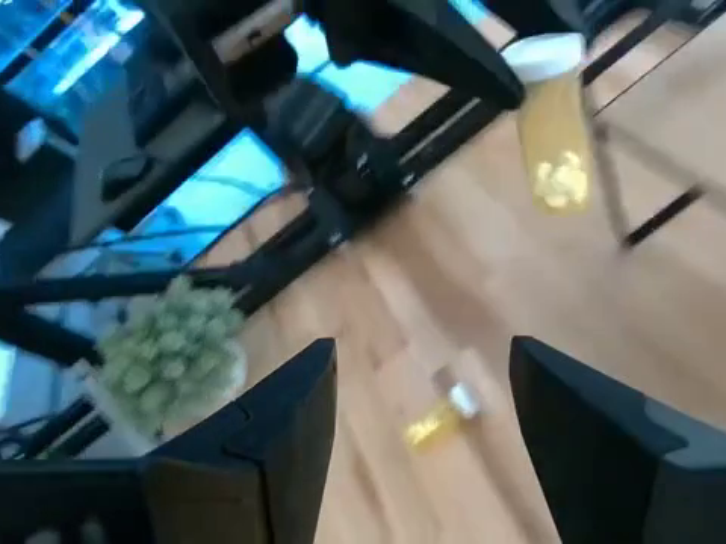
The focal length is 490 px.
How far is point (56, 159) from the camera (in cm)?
216.2
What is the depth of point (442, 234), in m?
0.516
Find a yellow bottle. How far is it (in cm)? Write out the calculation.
Pixel: (545, 58)
Edge pixels: (543, 34), (556, 211)
Apparent size = sqrt((556 - 543)^2 + (211 - 34)^2) = 177 px
Physical size ≈ 6.5 cm
Depth = focal length * physical size / apparent size = 490 * 6.5 / 177 = 18.0 cm
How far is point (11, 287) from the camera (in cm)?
47.2
